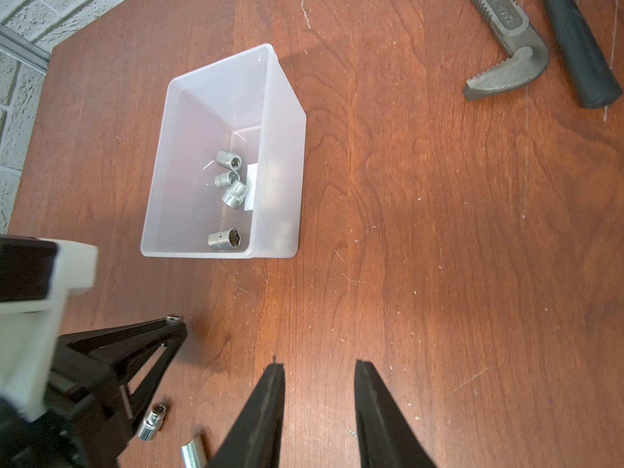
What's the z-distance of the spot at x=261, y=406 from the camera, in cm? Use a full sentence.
The z-distance from the camera to the spot at x=261, y=406 is 7 cm.
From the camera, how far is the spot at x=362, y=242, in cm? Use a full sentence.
The spot at x=362, y=242 lies at roughly 21 cm from the camera.
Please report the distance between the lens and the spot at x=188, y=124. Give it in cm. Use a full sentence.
Looking through the camera, the spot at x=188, y=124 is about 25 cm away.
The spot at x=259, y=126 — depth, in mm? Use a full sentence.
Along the camera's viewing axis, the spot at x=259, y=126 is 273 mm out.
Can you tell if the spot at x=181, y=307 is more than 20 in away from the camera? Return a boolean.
false
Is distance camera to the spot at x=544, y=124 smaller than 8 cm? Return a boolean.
false
